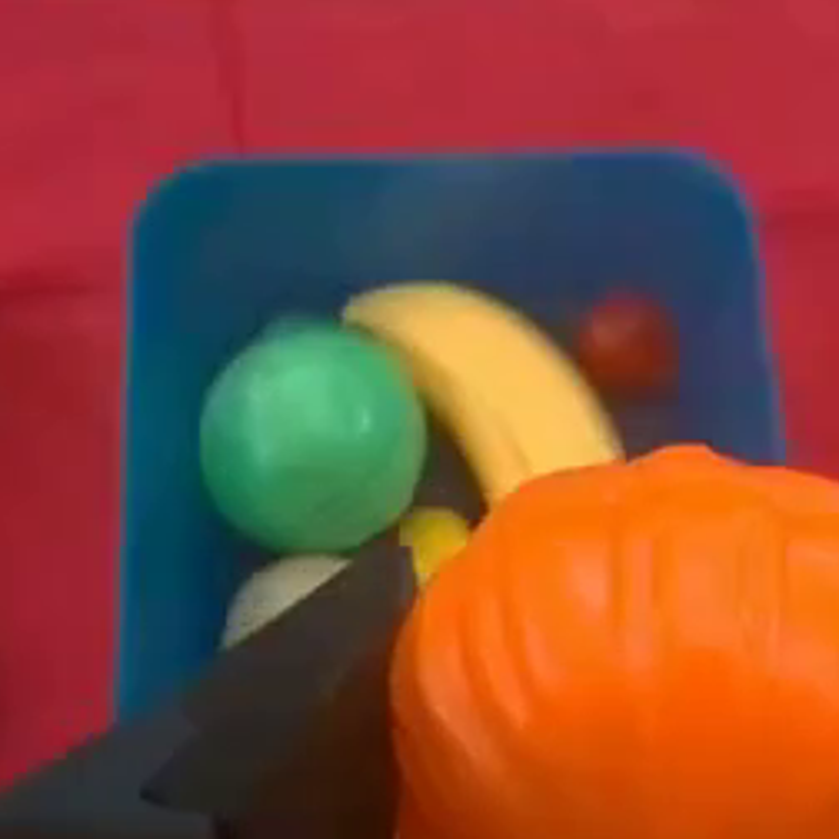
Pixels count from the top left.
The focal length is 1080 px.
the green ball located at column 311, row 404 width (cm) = 4.6
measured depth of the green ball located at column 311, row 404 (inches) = 8.7
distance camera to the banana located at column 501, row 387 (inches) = 9.4
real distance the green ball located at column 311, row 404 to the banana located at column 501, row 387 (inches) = 1.7
